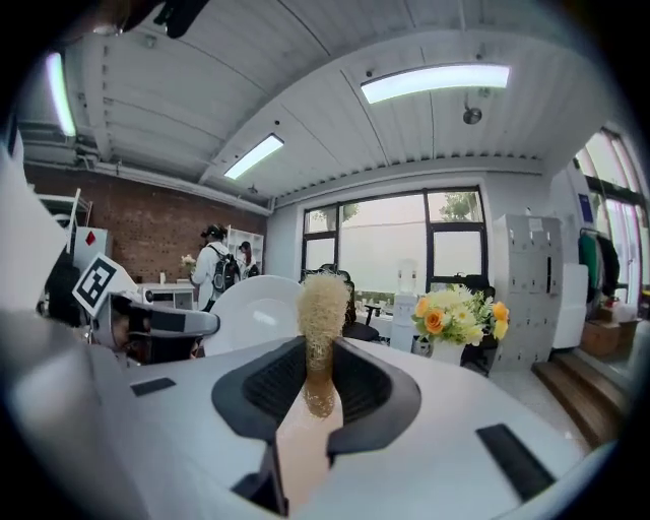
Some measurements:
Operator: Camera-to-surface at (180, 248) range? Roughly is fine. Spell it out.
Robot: Two hundred thirty-one centimetres
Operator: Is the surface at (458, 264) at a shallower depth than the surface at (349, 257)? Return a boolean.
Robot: True
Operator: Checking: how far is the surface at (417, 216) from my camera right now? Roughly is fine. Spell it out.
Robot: Two hundred thirty centimetres
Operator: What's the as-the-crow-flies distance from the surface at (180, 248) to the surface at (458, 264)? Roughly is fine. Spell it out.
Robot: Four hundred eighty centimetres
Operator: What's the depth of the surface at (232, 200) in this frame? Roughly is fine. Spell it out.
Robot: Two hundred ninety-five centimetres
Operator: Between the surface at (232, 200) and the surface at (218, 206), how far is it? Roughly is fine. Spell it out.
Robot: Thirty-four centimetres
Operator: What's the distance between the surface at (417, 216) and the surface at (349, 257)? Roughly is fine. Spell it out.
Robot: One hundred forty-six centimetres
